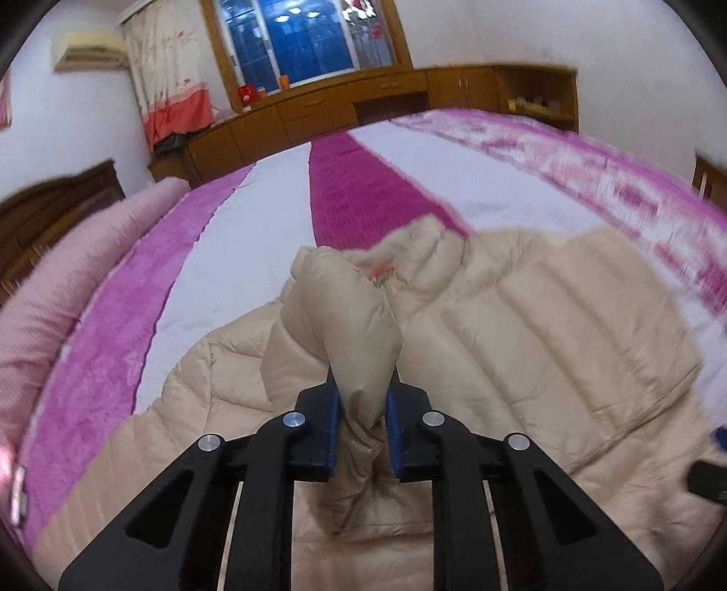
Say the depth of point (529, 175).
Approx. 40.5 cm.
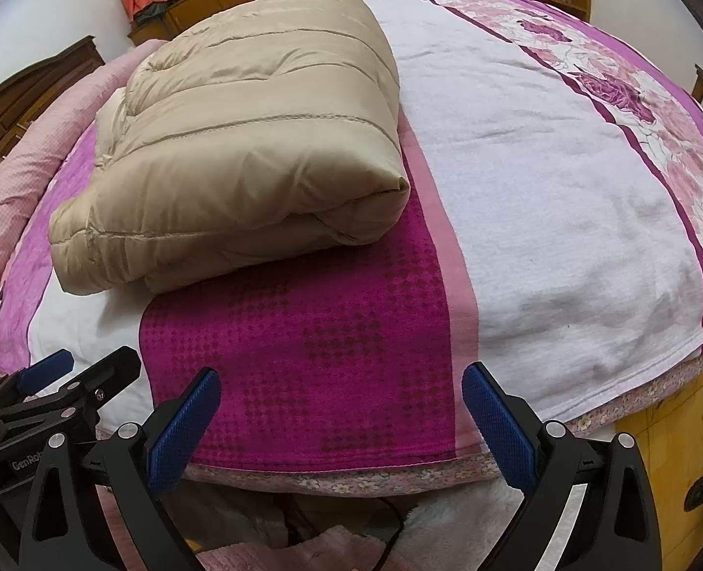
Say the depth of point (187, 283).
Approx. 16.8 cm.
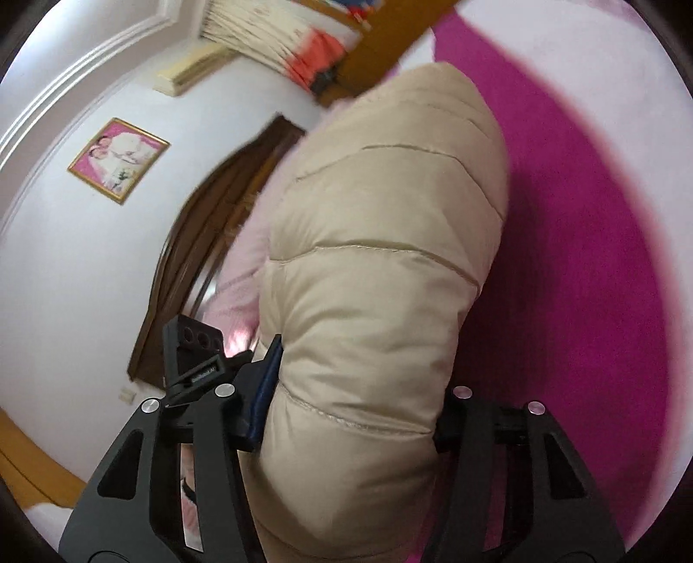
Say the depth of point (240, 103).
Approx. 168.4 cm.
